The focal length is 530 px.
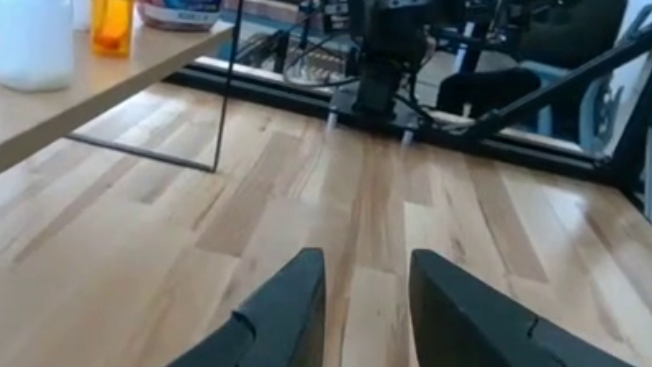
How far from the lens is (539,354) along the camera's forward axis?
65 millimetres

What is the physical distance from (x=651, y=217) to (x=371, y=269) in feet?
1.447

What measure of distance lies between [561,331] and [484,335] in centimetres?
1.1

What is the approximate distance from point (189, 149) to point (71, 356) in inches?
12.15

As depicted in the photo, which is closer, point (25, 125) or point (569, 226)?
point (25, 125)

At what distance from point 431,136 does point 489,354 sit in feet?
2.287

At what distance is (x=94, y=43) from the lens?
30.7 cm

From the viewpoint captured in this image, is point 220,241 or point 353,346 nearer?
point 353,346

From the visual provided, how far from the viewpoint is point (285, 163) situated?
1.951ft

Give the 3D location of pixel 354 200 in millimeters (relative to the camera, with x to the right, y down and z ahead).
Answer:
(29, 18, 544)

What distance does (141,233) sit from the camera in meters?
0.414

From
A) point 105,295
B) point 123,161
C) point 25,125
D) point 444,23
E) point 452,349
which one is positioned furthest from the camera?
point 444,23

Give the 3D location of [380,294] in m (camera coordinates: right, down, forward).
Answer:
(0.042, 0.085, 0.408)

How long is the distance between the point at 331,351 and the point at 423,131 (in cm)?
46.3

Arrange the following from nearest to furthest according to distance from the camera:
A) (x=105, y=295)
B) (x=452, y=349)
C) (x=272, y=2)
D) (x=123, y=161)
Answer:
(x=452, y=349) < (x=105, y=295) < (x=123, y=161) < (x=272, y=2)

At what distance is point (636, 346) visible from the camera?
1.359 ft

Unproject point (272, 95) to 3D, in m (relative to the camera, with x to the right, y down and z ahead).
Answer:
(-0.076, -0.126, 0.762)

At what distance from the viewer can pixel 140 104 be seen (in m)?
0.662

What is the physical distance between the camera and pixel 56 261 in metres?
0.362

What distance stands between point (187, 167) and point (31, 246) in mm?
184

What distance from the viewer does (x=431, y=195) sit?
23.48 inches

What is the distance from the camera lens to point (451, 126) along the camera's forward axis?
0.760m

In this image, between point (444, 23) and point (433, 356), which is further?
point (444, 23)
